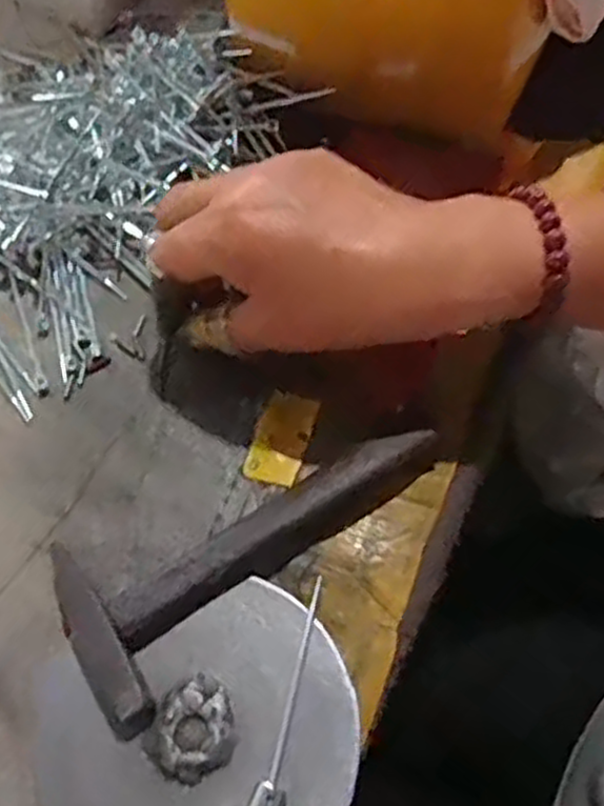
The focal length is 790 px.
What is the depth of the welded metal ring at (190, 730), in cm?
31.0
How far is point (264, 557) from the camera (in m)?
0.33
